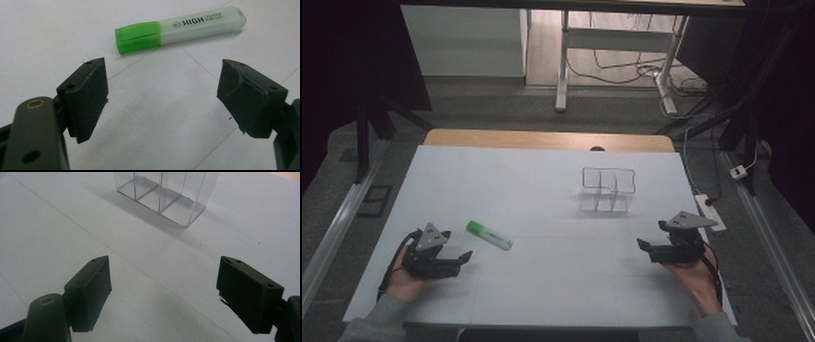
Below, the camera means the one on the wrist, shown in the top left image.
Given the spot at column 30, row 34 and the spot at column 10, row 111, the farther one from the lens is the spot at column 30, row 34.
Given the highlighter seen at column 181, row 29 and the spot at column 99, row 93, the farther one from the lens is the highlighter seen at column 181, row 29.
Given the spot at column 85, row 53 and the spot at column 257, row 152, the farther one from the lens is the spot at column 85, row 53.
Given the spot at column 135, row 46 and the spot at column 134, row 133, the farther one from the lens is the spot at column 135, row 46.
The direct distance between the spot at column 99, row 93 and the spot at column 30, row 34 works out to 13.4 centimeters.
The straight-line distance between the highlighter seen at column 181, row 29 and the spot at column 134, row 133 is 9.6 centimeters.
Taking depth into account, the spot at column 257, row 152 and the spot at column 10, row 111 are 18.6 centimeters apart.
